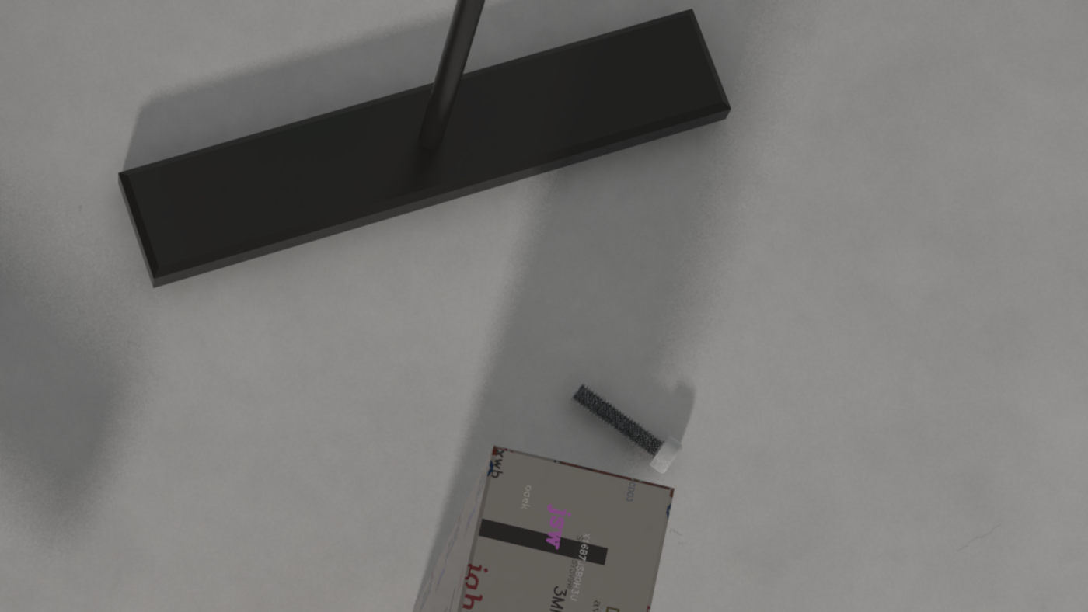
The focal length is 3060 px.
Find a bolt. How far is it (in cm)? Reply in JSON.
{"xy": [629, 429], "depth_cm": 78.7}
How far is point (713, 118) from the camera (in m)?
0.816
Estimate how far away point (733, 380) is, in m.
0.802
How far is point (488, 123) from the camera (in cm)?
80.1
